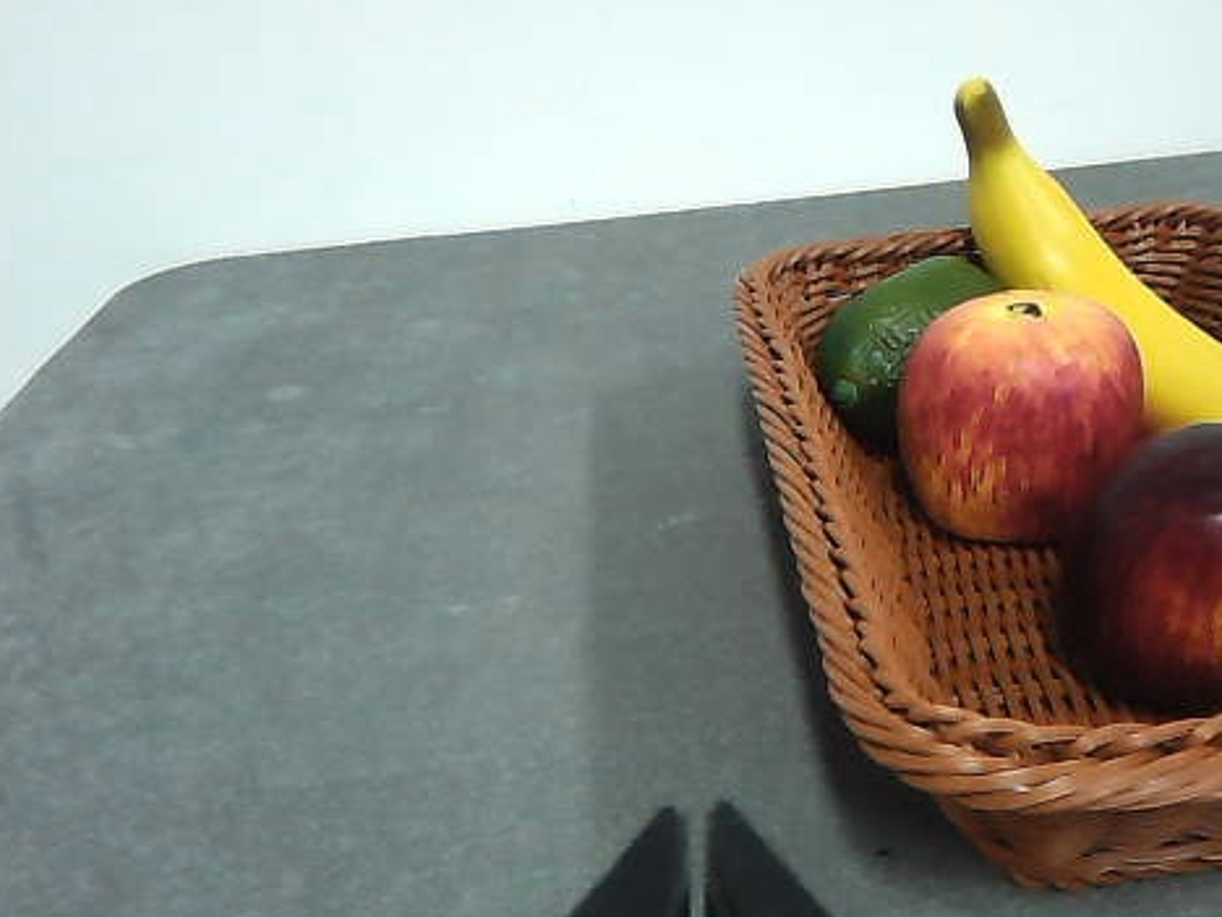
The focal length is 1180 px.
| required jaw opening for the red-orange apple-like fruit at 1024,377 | 6.7 cm. |
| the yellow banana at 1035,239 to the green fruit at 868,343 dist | 6.8 cm. |
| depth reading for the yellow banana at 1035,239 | 39.8 cm. |
